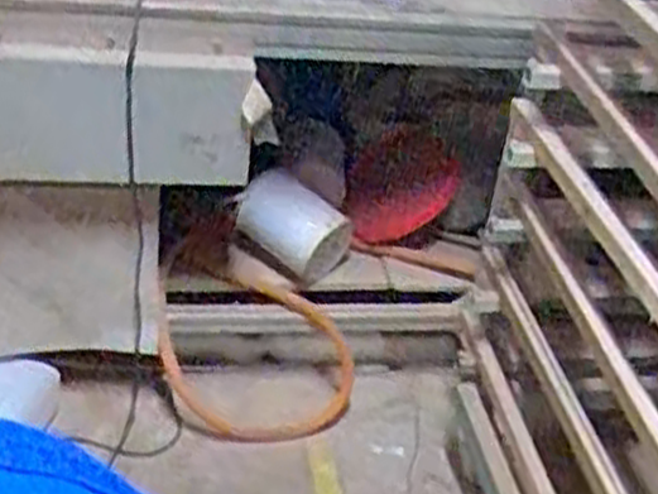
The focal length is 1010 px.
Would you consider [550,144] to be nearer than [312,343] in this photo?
Yes

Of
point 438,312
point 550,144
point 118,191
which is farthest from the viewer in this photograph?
point 438,312

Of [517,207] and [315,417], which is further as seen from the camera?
[315,417]

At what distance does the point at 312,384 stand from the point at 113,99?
2.519 ft

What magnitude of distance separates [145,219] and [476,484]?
0.77m

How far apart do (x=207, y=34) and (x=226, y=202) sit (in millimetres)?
608

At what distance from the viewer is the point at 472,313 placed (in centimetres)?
192.8

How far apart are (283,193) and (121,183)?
435 mm

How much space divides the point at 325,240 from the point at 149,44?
0.59 m

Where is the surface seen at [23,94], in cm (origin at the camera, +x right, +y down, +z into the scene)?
(-50.4, -25.3, 168.0)

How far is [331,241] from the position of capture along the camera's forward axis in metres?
2.06

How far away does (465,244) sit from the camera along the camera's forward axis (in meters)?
2.11

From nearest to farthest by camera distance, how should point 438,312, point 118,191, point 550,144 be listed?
point 550,144 → point 118,191 → point 438,312

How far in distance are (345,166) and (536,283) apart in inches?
24.54

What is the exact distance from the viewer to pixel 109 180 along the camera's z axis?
1.75 meters

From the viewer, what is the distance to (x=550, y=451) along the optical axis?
1680 millimetres

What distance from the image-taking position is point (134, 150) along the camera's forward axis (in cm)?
171.7

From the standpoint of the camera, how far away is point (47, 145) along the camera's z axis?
1722 millimetres

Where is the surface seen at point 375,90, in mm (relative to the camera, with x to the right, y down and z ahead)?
(90, -301, 1932)

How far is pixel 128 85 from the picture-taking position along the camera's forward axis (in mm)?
1655

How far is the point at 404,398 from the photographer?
2.06 meters

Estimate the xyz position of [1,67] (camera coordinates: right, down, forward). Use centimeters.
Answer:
(-53.4, -29.3, 166.4)

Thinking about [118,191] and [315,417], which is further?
[315,417]
